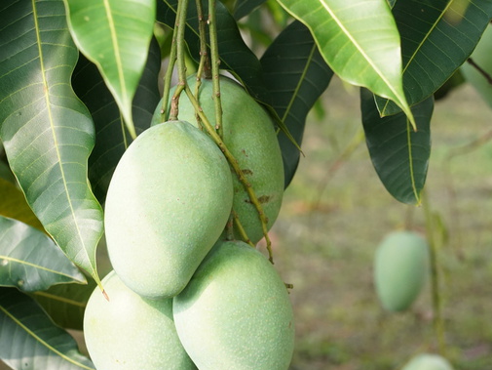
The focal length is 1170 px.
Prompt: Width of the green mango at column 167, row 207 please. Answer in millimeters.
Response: about 73 mm

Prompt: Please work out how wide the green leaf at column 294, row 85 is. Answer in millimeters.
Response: about 48 mm

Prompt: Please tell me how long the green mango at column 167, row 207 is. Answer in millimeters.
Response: about 107 mm

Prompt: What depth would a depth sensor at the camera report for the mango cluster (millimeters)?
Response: about 720 mm

